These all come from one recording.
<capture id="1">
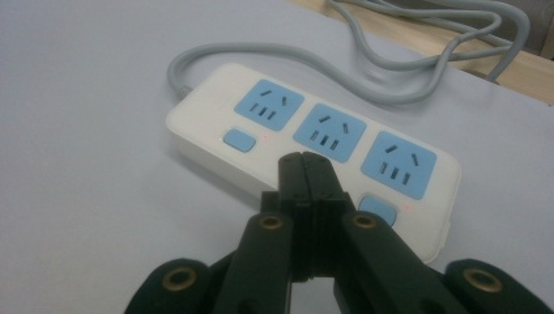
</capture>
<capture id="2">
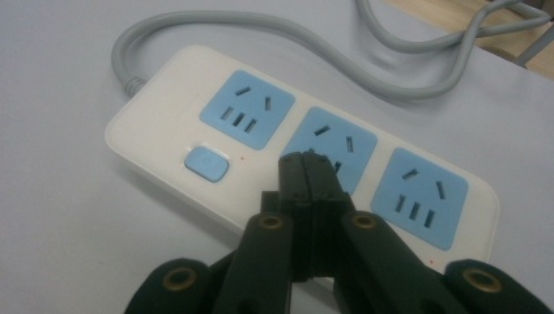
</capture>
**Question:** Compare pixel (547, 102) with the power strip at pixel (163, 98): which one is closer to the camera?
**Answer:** the power strip at pixel (163, 98)

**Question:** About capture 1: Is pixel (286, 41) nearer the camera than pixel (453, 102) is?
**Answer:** no

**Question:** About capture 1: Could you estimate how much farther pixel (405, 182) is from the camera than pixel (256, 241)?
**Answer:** 0.086 m

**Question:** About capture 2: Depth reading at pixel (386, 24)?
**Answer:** 0.203 m

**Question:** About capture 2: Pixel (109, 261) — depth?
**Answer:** 0.130 m

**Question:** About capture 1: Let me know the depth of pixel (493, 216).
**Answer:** 0.172 m

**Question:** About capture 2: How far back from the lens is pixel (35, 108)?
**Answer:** 0.162 m

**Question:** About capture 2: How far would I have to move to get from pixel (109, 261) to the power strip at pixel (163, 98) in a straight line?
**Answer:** 0.079 m

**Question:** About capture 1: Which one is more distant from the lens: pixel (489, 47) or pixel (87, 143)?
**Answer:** pixel (489, 47)

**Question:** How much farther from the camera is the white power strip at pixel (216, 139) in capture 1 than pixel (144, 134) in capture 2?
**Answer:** 0.040 m

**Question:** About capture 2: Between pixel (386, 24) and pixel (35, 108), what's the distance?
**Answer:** 0.231 m

